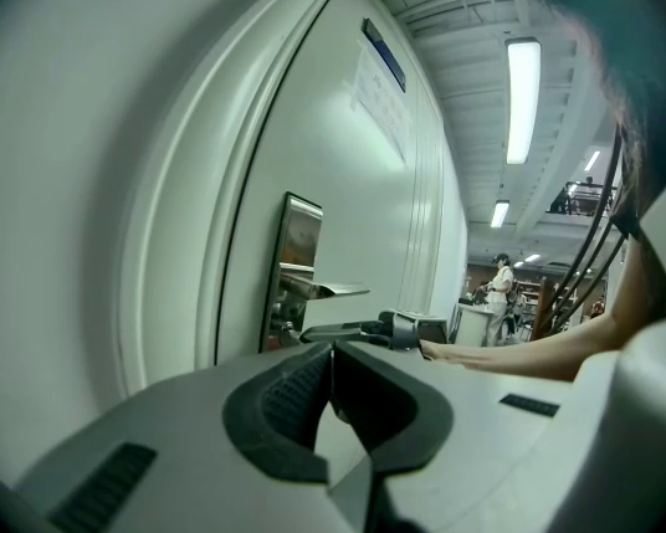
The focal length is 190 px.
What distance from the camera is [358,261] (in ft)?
1.33

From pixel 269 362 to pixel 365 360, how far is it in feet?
0.15

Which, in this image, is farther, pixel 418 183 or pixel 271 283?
pixel 418 183

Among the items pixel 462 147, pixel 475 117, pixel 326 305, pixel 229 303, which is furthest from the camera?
pixel 462 147

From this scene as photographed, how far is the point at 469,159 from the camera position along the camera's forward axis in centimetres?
173.7

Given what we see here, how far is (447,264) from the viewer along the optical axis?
4.779 feet

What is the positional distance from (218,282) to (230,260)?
0.03m

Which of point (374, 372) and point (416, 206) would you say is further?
point (416, 206)

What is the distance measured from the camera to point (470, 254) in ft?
12.77

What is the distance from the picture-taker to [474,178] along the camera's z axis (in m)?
2.06

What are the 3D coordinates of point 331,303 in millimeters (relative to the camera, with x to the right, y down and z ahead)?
(-3, 72, 356)

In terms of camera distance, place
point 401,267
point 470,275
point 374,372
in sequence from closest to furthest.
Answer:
point 374,372
point 401,267
point 470,275

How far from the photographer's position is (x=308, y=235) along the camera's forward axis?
27.4 centimetres

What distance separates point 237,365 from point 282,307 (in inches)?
7.17

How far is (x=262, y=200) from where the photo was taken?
0.22 m

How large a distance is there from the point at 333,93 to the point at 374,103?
0.553ft

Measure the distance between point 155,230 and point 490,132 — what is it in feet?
7.76

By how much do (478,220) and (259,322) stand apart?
454.2 cm

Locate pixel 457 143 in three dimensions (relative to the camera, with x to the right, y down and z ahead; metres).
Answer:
(1.356, -1.301, 1.558)

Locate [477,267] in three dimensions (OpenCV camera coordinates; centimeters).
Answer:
(350.9, 8.0, 392.0)

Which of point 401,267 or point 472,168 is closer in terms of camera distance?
point 401,267

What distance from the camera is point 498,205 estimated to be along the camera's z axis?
197.5 centimetres

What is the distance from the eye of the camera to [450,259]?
1.54 meters
